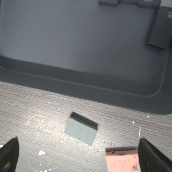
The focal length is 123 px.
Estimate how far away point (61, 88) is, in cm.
16.9
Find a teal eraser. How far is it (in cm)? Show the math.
Position in the image: (80, 131)
Opposite edges: (67, 121), (96, 135)
Size in pixels = √((96 − 67)² + (135 − 121)²) = 32 px
Real size ≈ 4.5 cm
Distance = focal length × real size / size in pixels = 123 × 4.5 / 32 = 17.3 cm
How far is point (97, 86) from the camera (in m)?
0.178
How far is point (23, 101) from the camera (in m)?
0.202
